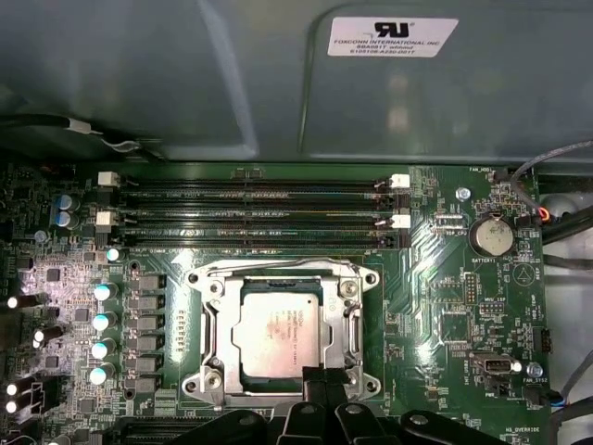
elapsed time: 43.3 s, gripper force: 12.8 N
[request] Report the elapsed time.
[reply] 43.3 s
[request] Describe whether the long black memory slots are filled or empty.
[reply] They look empty.
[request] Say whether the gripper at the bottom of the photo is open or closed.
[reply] The gripper looks closed, with its fingers together.
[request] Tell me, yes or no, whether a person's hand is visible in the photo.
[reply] No, there isn't one.
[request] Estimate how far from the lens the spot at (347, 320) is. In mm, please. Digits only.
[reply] 188
